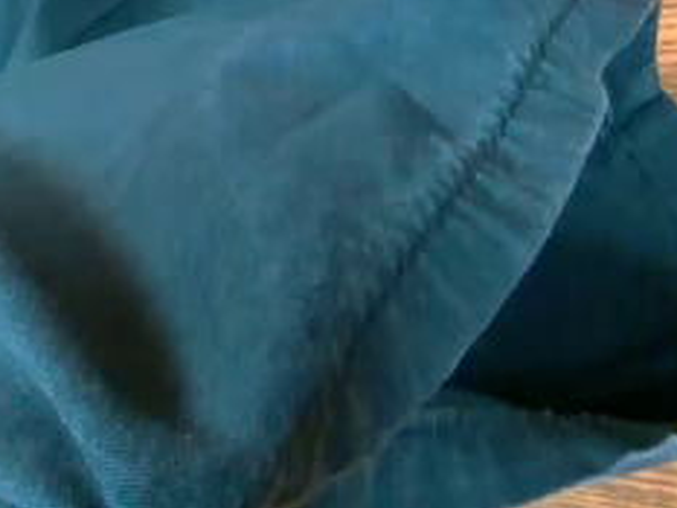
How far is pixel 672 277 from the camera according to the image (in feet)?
0.83

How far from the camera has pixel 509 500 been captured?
0.836 ft

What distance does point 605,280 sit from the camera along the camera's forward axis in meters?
0.25

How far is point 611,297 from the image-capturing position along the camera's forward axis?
0.25 m

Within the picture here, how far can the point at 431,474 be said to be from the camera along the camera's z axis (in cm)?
25.4
